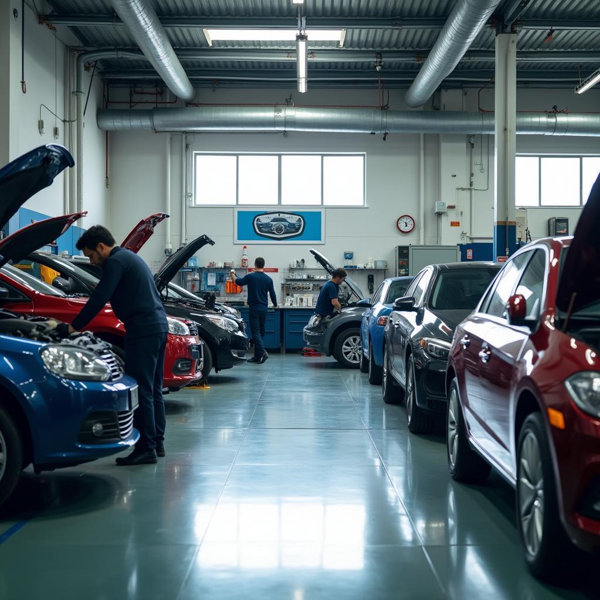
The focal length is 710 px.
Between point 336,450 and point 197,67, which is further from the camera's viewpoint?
point 197,67

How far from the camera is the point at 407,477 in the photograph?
466 centimetres

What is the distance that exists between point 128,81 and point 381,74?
5.94 metres

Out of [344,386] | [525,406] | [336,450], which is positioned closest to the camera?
[525,406]

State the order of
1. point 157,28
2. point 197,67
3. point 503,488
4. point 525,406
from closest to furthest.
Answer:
point 525,406
point 503,488
point 157,28
point 197,67

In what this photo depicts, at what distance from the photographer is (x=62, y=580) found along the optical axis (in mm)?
2875

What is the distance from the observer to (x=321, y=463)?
506 centimetres

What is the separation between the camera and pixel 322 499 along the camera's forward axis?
4113 mm

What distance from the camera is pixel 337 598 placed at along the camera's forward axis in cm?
271

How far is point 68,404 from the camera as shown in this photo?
3.75 m

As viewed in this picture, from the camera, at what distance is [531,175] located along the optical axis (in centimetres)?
1719

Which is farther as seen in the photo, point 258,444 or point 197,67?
point 197,67

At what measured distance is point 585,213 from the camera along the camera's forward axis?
258 centimetres

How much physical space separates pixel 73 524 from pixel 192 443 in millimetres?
2173

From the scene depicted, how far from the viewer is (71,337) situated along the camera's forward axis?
14.5ft

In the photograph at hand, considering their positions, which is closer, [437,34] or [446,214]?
[437,34]

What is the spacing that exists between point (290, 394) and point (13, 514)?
520 cm

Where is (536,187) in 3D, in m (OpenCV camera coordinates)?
(5.74, -2.72, 17.19)

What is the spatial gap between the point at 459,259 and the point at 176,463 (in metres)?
12.0

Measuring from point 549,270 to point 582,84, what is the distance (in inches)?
516

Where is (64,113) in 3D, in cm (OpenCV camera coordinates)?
(-457, -363, 1377)

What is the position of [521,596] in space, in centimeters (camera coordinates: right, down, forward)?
(84, 113, 270)

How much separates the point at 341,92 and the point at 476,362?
1426 centimetres
